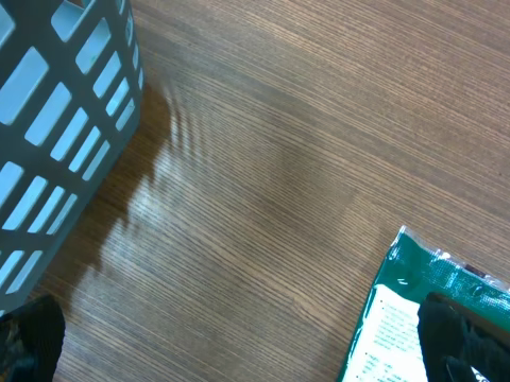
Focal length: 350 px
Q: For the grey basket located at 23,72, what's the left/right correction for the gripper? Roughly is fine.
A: 7 centimeters left.
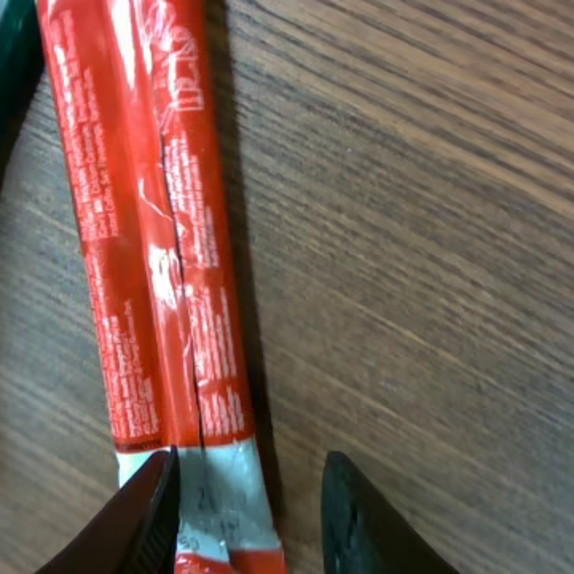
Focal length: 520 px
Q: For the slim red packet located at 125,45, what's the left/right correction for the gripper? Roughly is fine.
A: 2 centimeters left.
